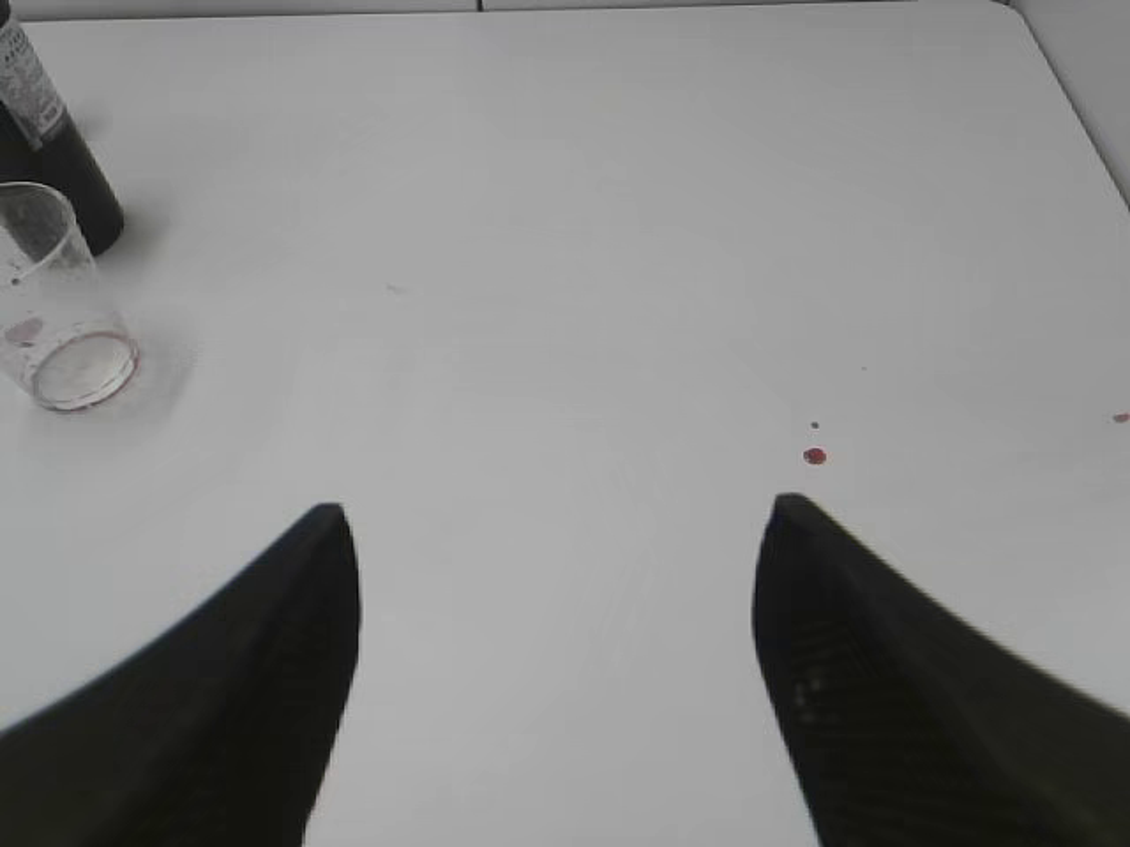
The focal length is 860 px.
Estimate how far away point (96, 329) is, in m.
0.401
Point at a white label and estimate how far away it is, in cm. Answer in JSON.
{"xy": [29, 96], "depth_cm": 41.6}
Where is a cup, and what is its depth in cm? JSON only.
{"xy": [67, 352], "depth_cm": 39.5}
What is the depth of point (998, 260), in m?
0.461
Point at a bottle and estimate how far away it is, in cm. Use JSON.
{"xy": [45, 150], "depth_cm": 43.3}
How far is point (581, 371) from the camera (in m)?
0.426
